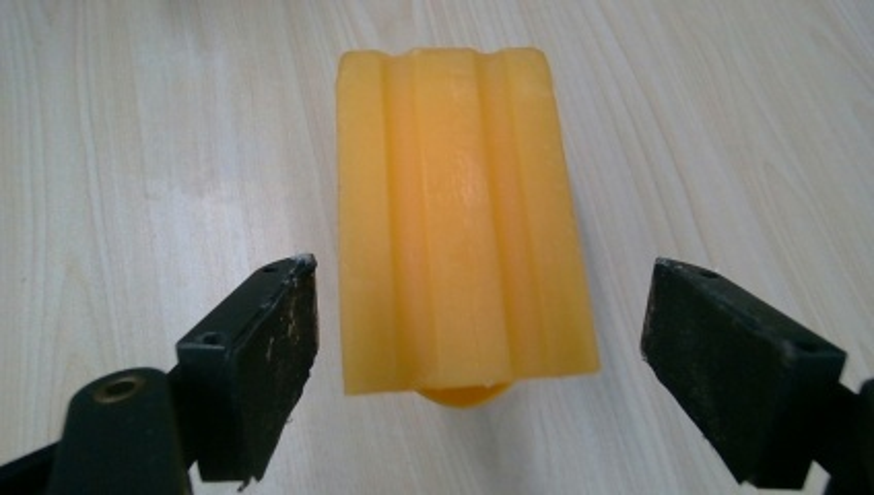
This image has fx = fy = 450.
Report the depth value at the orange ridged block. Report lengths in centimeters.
12.4 cm
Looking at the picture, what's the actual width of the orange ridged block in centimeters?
7.0 cm
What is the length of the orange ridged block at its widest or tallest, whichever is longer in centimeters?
11.6 cm
